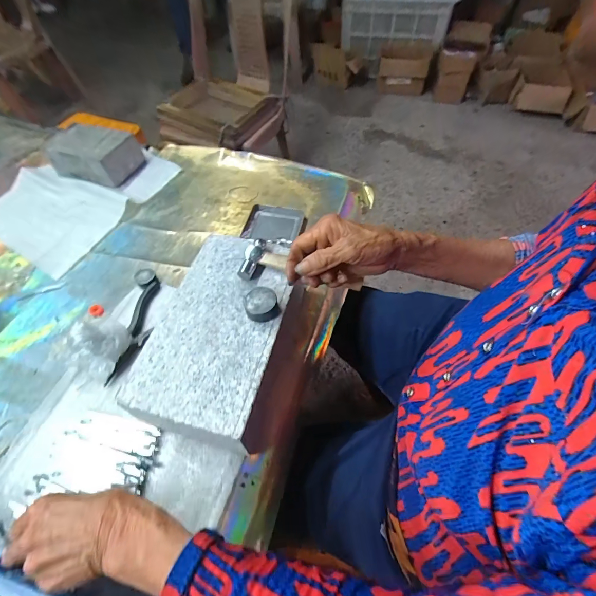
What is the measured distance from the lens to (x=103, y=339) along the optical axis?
0.408 m

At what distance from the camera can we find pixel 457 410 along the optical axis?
10.26 inches

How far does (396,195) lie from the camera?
4.706 ft

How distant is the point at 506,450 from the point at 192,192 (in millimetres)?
646

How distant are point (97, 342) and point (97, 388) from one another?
6.5 centimetres

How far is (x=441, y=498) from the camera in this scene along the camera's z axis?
0.871 feet

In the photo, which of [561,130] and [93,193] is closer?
[93,193]

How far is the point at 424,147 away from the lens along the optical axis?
163.1cm

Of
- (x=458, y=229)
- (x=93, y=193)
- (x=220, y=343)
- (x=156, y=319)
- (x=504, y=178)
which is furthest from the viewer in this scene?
(x=504, y=178)

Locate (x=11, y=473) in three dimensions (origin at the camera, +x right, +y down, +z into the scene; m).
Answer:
(-0.326, 0.200, 0.367)

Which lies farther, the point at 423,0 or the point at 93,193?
the point at 423,0

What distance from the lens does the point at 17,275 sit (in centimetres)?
54.5

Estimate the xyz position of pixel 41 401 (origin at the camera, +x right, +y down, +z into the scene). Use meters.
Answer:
(-0.330, 0.133, 0.415)

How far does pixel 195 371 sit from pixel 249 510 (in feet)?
0.524

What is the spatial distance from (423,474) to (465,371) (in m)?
0.100

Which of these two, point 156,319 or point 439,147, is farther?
point 439,147

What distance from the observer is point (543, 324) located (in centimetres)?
19.8

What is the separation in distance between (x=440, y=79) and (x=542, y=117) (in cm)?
57.5

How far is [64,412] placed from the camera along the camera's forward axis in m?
0.401

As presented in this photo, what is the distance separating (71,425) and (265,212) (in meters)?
0.426

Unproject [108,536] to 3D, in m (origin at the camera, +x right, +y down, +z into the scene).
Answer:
(-0.147, 0.185, 0.250)

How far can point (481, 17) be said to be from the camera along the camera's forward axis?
1848 mm

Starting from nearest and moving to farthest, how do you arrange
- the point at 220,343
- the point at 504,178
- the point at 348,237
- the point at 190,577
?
1. the point at 190,577
2. the point at 348,237
3. the point at 220,343
4. the point at 504,178
